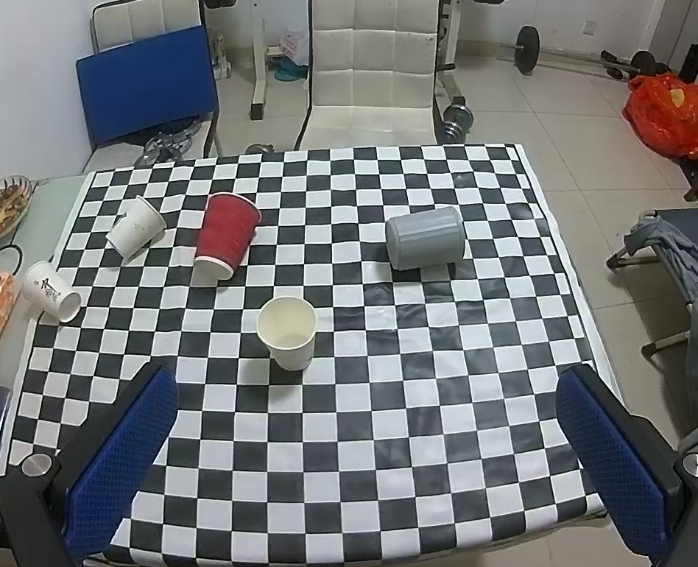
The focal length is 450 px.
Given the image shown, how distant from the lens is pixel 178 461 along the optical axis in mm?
536

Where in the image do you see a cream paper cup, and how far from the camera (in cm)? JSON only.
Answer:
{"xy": [287, 330], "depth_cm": 55.9}

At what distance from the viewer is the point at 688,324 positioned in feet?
4.712

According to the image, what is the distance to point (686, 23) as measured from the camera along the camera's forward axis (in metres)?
2.091

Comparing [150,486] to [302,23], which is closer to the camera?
[150,486]

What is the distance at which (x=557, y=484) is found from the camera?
513 millimetres

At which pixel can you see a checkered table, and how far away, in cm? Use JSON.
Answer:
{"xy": [370, 445], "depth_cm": 55.5}

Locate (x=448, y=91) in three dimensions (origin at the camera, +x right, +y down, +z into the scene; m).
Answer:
(0.514, -0.982, 2.153)

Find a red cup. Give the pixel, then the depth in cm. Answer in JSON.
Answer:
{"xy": [224, 235], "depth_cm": 66.2}

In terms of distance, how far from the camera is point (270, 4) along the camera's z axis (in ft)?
6.675

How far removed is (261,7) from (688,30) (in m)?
2.861

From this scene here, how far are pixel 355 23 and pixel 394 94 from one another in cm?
27.8

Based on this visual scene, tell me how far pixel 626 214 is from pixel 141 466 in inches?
83.83

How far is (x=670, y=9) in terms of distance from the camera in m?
2.015

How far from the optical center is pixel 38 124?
1004mm

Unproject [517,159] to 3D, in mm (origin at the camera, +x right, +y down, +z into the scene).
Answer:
(341, -247, 852)

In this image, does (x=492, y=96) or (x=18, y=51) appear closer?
(x=18, y=51)

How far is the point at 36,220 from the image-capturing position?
770 millimetres

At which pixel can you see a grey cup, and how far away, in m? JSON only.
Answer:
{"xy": [425, 237], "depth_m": 0.647}

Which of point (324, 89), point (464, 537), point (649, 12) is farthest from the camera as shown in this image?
point (649, 12)

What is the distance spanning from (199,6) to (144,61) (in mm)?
255
